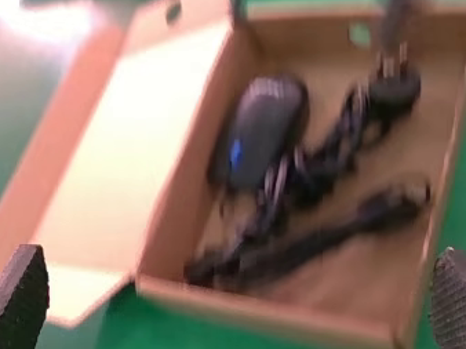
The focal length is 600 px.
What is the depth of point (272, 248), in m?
0.43
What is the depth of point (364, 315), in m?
0.39
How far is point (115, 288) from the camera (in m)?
0.45
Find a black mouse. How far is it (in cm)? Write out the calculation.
Location: (262, 128)
Edge pixels: (231, 192), (290, 76)
Apparent span = sqrt((290 - 231)**2 + (192 - 76)**2) = 130 px
Real span ~ 10.0 cm
Distance from the camera = focal length * real span / apparent span = 600 * 10.0 / 130 = 46.2 cm
